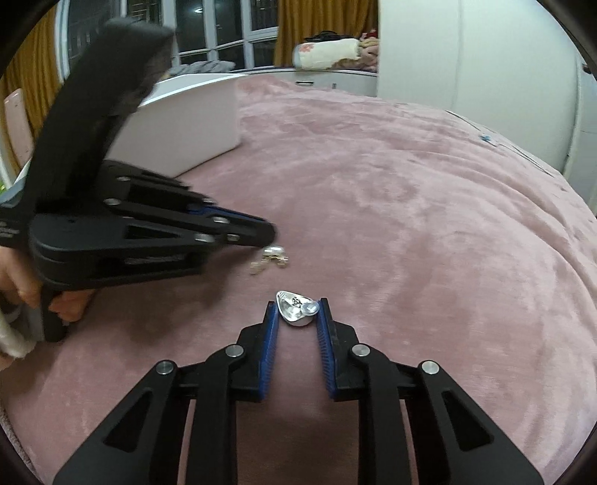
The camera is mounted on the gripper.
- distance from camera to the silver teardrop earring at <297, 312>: 119 millimetres
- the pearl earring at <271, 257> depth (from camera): 151 millimetres
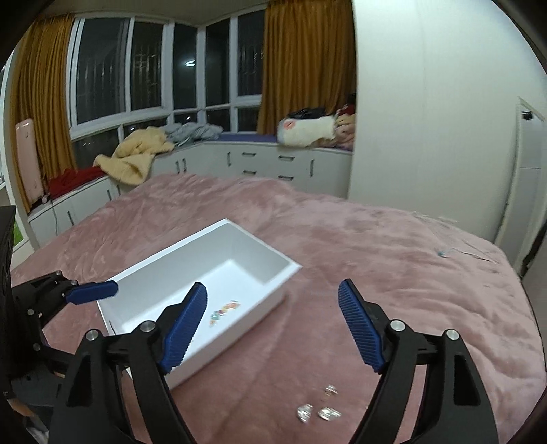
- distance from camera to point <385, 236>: 541 millimetres
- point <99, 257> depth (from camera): 471 millimetres
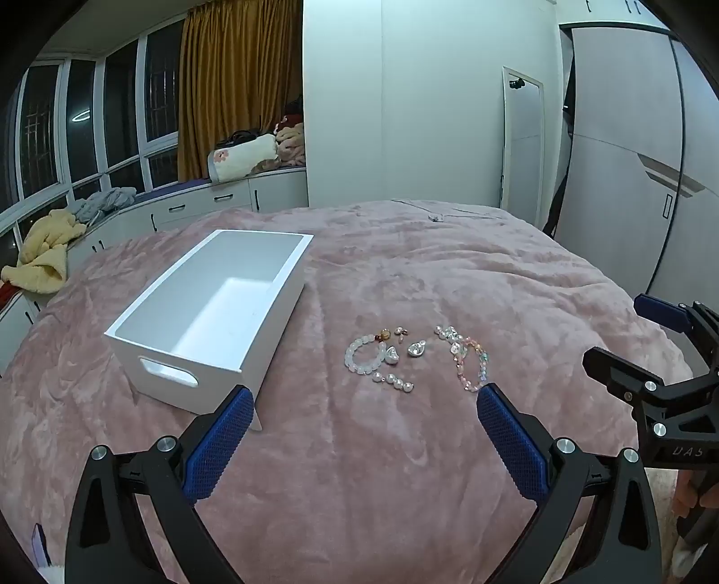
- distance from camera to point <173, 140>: 1560 millimetres
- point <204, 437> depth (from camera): 70 millimetres
